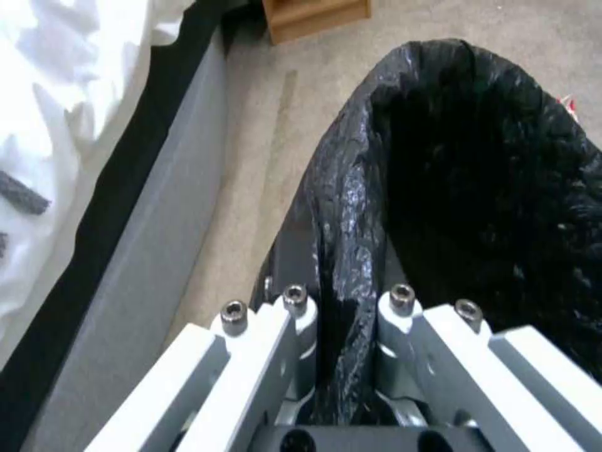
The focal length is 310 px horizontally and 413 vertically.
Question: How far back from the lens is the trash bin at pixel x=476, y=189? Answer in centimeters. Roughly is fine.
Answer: 19 centimeters

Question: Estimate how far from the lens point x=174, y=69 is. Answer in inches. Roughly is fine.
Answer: 28 inches

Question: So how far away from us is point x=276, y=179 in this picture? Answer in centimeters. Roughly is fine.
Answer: 80 centimeters

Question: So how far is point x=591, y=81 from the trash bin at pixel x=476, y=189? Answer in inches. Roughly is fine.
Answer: 31 inches

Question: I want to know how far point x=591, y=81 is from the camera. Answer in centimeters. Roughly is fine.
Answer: 70 centimeters

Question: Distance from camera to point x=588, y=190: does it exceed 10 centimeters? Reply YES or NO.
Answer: YES

